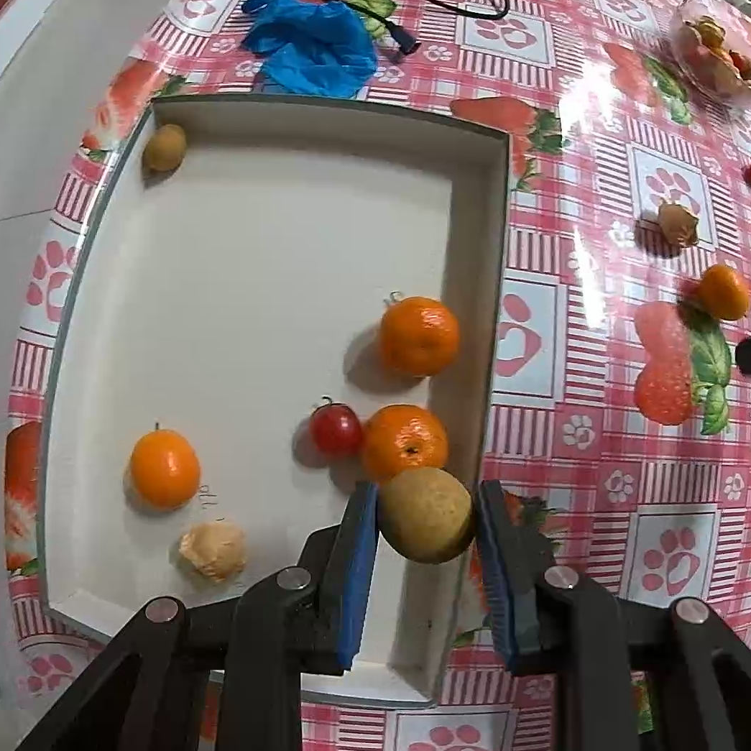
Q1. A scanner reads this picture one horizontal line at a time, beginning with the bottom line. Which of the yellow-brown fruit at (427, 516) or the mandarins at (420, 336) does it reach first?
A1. The yellow-brown fruit

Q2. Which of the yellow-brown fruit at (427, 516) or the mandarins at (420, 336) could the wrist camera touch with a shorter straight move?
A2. The yellow-brown fruit

